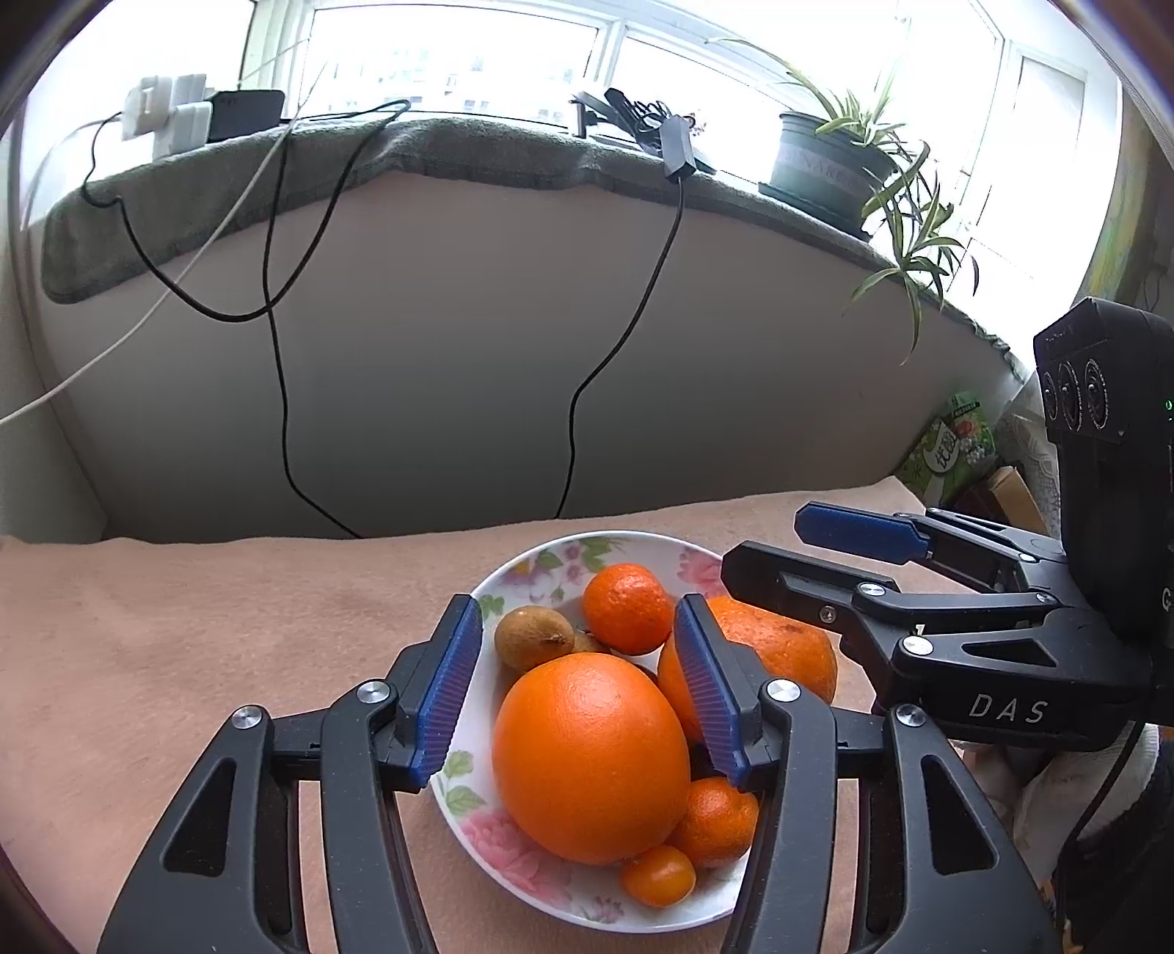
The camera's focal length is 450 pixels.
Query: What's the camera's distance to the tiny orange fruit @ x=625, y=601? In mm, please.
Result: Approx. 171 mm
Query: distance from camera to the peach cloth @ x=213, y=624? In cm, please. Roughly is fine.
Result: Approx. 15 cm
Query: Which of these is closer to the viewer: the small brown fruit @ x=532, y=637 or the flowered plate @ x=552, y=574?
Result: The small brown fruit
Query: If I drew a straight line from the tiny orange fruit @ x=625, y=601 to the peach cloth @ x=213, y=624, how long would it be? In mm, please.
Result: Approx. 192 mm
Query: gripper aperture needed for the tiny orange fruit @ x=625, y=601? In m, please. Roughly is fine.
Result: Approx. 0.03 m
